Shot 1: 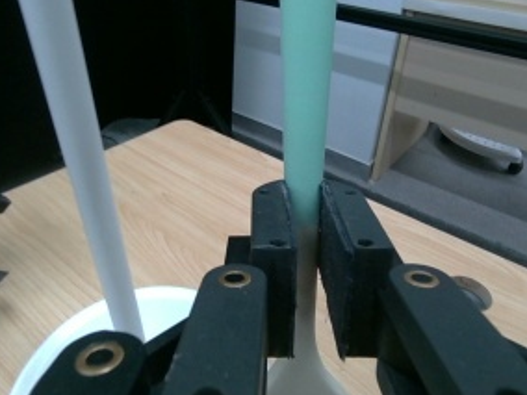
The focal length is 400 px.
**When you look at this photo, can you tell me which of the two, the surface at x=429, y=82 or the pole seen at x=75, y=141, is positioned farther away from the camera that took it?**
The surface at x=429, y=82

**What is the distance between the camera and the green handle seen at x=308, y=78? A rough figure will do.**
~8 centimetres

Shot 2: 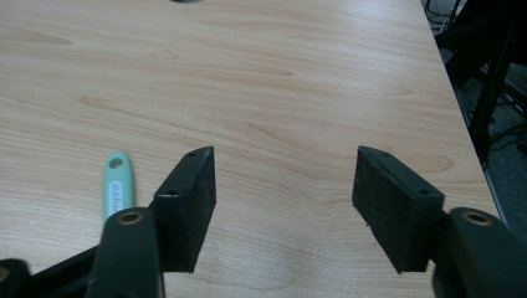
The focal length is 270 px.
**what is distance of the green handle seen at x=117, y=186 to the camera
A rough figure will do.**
~14 centimetres

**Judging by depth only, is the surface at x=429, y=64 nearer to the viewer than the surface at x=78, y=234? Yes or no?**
No

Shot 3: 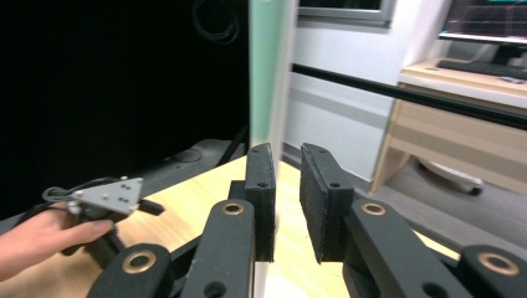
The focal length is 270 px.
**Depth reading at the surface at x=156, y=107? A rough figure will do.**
~146 centimetres

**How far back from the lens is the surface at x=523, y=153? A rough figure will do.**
~109 centimetres

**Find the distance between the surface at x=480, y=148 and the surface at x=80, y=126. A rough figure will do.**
~181 centimetres

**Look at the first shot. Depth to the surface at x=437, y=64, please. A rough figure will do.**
~132 centimetres

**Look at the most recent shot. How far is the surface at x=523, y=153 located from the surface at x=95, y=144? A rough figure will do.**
~189 centimetres

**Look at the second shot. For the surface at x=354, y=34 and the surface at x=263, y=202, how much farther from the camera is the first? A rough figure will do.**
~10 centimetres

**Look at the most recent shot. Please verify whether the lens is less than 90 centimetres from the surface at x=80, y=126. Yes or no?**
No

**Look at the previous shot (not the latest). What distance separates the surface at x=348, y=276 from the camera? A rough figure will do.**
~14 centimetres

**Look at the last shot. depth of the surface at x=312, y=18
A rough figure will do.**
~154 centimetres

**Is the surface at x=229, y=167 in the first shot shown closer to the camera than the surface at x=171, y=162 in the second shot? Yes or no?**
No

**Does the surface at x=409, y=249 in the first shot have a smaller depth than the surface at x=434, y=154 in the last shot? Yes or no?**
Yes

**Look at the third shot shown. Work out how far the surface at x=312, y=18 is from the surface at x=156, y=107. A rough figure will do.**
~101 centimetres

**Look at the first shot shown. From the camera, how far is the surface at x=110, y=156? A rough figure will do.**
~64 centimetres

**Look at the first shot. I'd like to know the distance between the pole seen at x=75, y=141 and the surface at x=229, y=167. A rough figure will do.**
~44 centimetres

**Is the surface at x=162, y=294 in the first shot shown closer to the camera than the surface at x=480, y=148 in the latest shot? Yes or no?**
Yes

